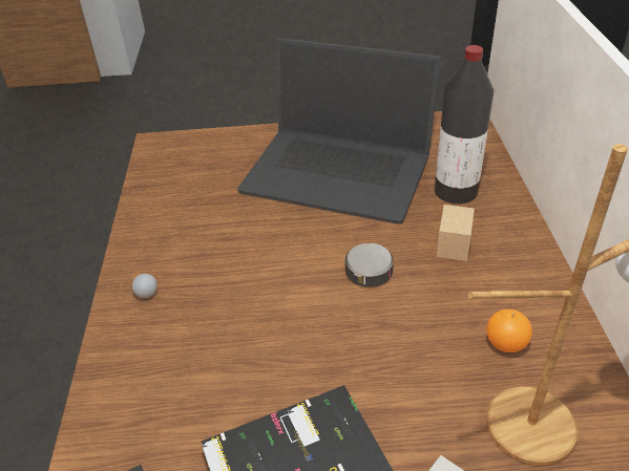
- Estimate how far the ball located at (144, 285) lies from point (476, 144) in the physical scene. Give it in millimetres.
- I get 656 mm.
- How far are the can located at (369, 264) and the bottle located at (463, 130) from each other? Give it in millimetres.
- I'd say 308 mm.
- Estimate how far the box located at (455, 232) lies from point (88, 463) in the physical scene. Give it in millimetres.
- 690 mm
